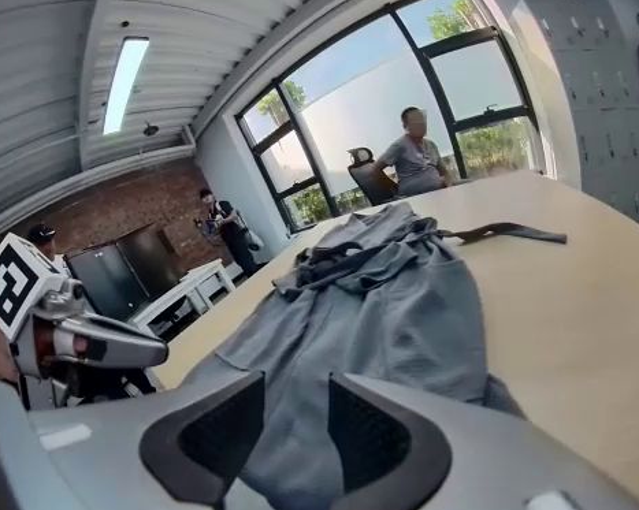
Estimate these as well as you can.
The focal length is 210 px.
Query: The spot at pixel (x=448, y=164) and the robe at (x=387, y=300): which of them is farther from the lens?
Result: The spot at pixel (x=448, y=164)
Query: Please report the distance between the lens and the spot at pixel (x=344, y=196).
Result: 273 centimetres
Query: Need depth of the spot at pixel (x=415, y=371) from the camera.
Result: 16 centimetres
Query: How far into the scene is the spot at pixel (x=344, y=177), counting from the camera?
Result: 260 centimetres
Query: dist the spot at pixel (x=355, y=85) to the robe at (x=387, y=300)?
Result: 265 centimetres
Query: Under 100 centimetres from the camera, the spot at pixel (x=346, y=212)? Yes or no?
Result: No
